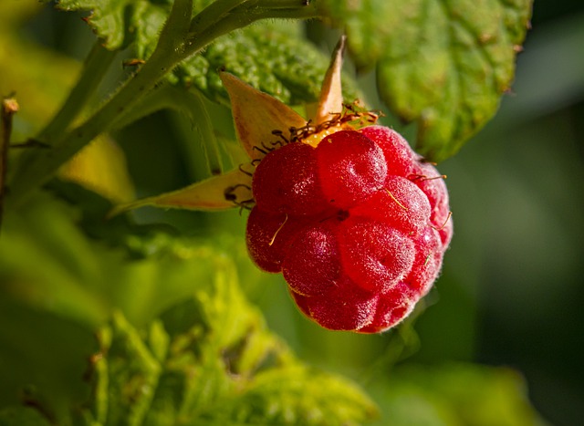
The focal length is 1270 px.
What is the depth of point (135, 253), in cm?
10.6
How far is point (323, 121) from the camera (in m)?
0.092
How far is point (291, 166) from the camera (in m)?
0.086
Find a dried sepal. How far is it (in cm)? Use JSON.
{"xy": [202, 195], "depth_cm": 9.3}
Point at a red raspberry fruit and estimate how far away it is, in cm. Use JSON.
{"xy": [351, 226], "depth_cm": 8.5}
